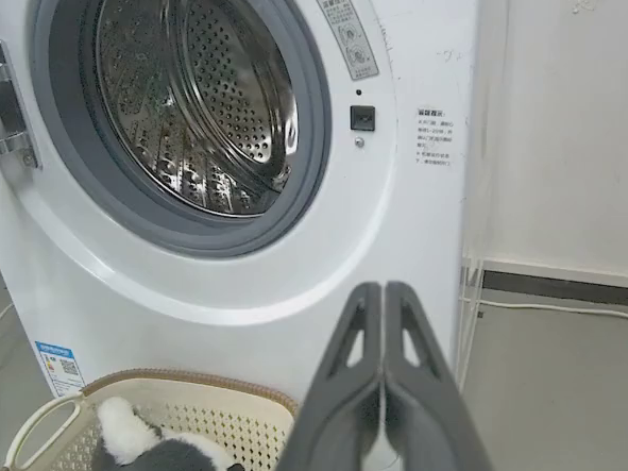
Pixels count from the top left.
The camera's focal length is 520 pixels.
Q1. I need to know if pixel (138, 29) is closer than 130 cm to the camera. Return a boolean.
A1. True

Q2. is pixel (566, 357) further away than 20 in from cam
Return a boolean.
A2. True

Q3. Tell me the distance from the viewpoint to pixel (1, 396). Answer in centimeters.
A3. Roughly 89.6 cm

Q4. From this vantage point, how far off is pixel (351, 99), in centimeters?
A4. Roughly 46.3 cm

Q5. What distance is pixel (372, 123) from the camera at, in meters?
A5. Roughly 0.462 m

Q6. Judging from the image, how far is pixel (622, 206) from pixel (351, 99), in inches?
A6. Roughly 26.5 in

